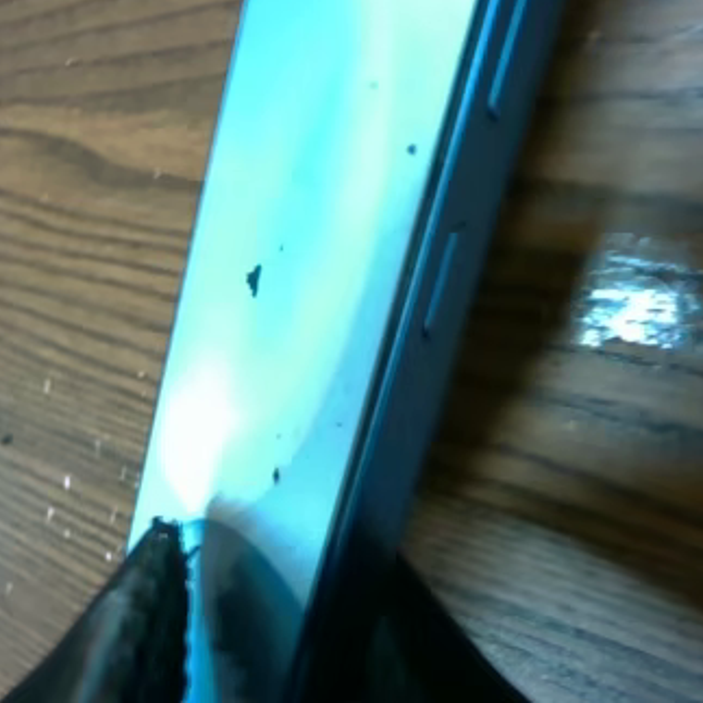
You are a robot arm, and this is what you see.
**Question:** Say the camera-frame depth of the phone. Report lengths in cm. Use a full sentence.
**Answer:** The camera sees the phone at a depth of 7.8 centimeters.

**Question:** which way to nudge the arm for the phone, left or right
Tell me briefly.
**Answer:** The phone is positioned to the gripper's right.

